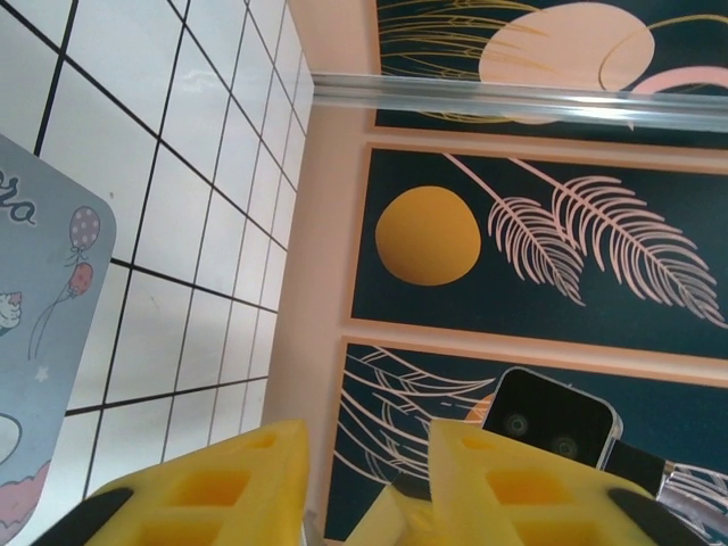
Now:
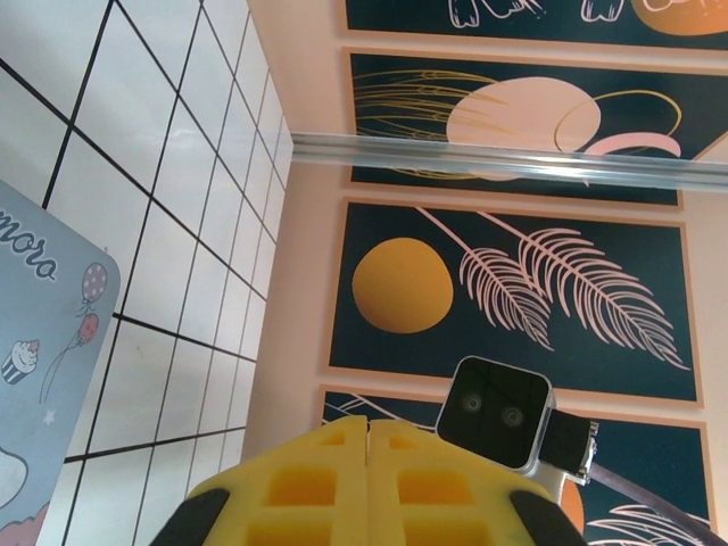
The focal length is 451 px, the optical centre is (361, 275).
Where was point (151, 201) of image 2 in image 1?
[160, 144]
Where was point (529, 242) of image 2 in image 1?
[564, 191]
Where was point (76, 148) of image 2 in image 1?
[70, 81]
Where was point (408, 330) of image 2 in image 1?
[433, 282]
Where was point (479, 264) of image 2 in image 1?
[509, 214]
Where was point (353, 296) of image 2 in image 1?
[376, 247]
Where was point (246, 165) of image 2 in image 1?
[263, 106]
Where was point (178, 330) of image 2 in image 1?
[194, 280]
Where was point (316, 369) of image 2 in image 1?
[338, 320]
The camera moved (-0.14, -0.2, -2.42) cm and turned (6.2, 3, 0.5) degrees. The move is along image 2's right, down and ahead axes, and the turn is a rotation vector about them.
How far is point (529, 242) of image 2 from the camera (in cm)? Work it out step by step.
Same point in image 1: (564, 191)
Lens distortion: small
With the camera's turn undone = (564, 191) rotated by (-6.2, -3, -0.5) degrees = (533, 240)
Parallax in x = 533 - 529 = 4 px, too small to triangulate
Depth ≈ 81.3 cm
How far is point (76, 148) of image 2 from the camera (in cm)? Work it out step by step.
Same point in image 1: (70, 81)
Lens distortion: small
With the camera's turn undone = (70, 81) rotated by (-6.2, -3, -0.5) degrees = (46, 133)
Parallax in x = 46 - 76 = -30 px
Pixels from centre = 46 - 361 = -315 px
Depth = (focal length * move right - pixels from centre * move ahead) / parallax = (451 * (-0.14) - (-315) * (-2.42)) / (-30) = (-63.14 - 762.3) / (-30) = -825.44 / (-30) = 27.5 cm
